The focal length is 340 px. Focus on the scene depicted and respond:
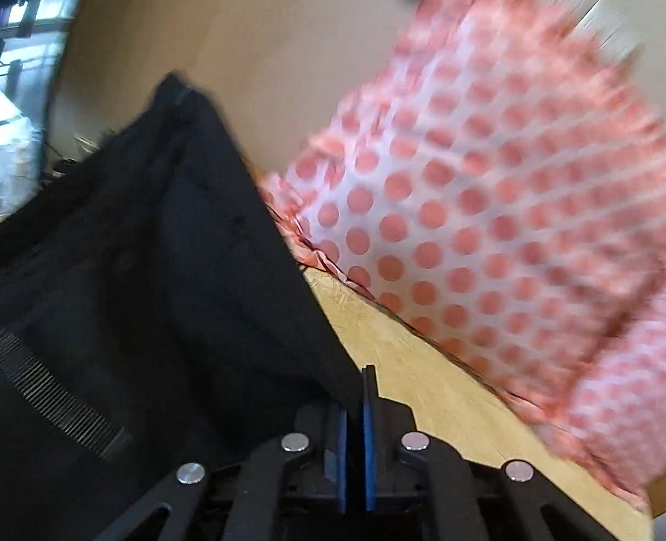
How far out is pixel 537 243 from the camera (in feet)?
0.99

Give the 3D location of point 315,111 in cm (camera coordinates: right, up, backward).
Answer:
(-2.6, 21.4, -41.8)

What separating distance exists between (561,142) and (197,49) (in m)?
0.51

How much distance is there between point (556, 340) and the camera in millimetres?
328

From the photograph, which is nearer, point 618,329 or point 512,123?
point 512,123

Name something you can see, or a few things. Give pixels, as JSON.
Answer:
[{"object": "black pants", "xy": [126, 276]}]

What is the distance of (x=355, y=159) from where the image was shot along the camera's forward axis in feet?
1.09

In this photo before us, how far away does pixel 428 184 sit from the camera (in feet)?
1.01

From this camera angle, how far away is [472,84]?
0.28 m

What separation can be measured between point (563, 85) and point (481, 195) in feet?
0.56

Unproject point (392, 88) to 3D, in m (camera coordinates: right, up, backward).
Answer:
(0.065, 0.213, -0.346)

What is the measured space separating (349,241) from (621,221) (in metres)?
0.33

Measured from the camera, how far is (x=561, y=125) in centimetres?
26.8

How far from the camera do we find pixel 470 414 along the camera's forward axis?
0.31 m

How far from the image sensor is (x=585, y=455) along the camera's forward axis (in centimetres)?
34.7

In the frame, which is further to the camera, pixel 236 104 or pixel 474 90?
pixel 236 104

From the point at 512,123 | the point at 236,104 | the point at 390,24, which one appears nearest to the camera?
the point at 512,123

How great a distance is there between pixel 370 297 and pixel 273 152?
0.839 ft
